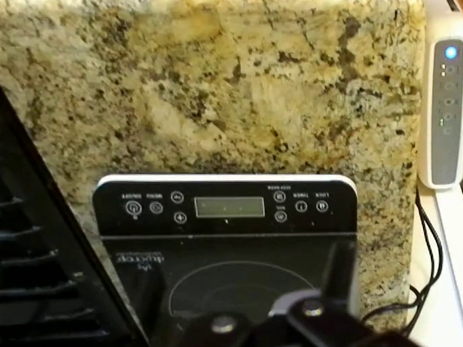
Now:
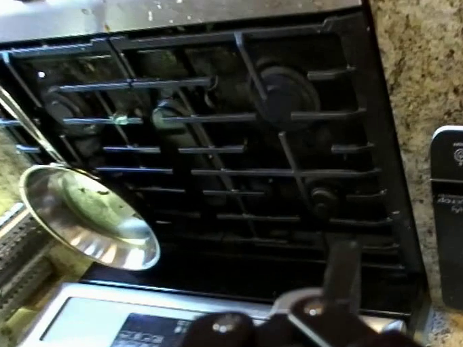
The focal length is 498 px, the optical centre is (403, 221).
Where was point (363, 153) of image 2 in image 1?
[12, 210]
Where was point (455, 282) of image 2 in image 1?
[167, 343]
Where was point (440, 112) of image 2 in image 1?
[106, 158]
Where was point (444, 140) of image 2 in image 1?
[109, 192]
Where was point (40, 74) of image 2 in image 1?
out of view
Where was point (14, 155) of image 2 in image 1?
out of view
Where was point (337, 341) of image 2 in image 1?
on the gripper
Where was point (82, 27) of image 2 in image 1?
out of view
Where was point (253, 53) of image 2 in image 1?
out of view
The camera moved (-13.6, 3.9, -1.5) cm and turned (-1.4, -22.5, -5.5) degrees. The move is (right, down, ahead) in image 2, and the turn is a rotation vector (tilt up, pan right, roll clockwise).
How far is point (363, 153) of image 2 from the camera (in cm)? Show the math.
Same point in image 1: (12, 210)
Lens distortion: small
Corrected for the turn = (12, 210) rotated by (1.4, 22.5, 5.5) degrees = (266, 179)
Shift in x = 266 - 363 = -97 px
Pixels from centre = 266 - 403 = -137 px
Depth = (focal length · move right - pixels from centre · move ahead) / shift = (498 · (-13.6) - (-137) · (-1.5)) / (-97) = (-6772.8 - 205.5) / (-97) = -6978.3 / (-97) = 71.9 cm
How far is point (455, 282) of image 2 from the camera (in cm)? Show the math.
Same point in image 1: (167, 343)
Lens distortion: small
Corrected for the turn = (167, 343) rotated by (1.4, 22.5, 5.5) degrees = (370, 307)
Shift in x = 370 - 455 = -85 px
Pixels from centre = 370 - 403 = -33 px
Depth = (focal length · move right - pixels from centre · move ahead) / shift = (498 · (-13.6) - (-33) · (-1.5)) / (-85) = (-6772.8 - 49.5) / (-85) = -6822.3 / (-85) = 80.3 cm
